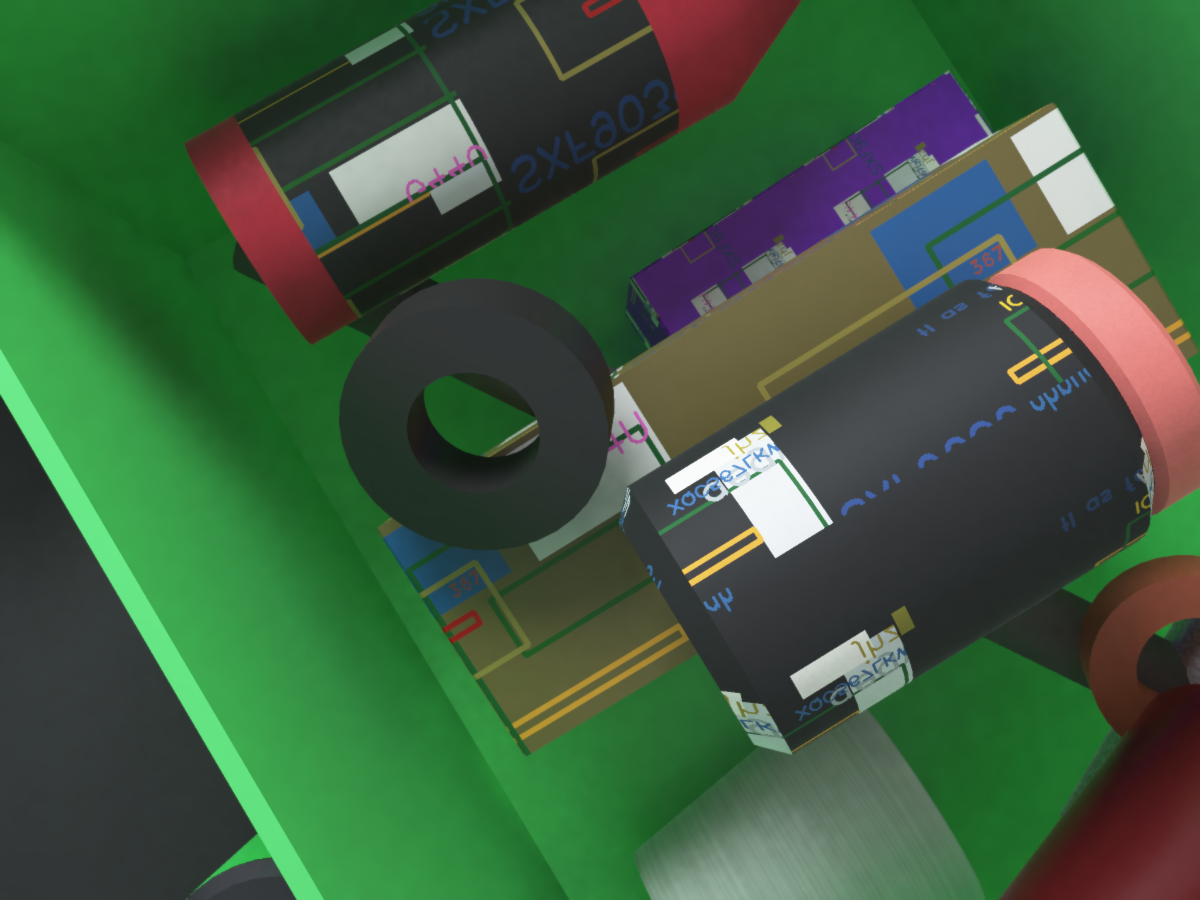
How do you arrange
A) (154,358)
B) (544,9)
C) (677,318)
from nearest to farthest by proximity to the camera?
1. (544,9)
2. (154,358)
3. (677,318)

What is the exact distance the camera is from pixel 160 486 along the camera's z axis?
0.27 meters

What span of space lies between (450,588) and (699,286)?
132mm

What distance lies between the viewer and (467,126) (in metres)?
0.30

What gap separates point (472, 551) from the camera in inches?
12.37

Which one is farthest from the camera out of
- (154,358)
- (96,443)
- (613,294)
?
(613,294)

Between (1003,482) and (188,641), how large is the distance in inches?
6.50

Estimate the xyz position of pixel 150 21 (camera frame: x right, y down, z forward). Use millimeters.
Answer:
(-115, -109, 302)

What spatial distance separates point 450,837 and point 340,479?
0.525 ft

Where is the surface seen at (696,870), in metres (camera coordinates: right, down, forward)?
(0.030, 0.133, 0.373)

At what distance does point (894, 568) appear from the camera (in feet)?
0.77

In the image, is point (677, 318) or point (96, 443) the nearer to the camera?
point (96, 443)

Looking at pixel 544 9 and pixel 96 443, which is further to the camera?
pixel 544 9

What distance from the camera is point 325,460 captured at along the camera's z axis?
0.45 m

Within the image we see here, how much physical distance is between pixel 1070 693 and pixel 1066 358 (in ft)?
0.81

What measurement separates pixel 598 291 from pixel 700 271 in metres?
0.08

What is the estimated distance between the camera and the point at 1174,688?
1.048ft

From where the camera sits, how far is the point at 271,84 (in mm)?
366

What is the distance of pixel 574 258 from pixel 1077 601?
0.22m

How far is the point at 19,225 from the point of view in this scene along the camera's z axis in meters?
0.29

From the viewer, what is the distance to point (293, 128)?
301 mm

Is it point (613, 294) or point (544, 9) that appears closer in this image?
point (544, 9)

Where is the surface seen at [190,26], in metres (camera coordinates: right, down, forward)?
(-0.109, -0.112, 0.314)
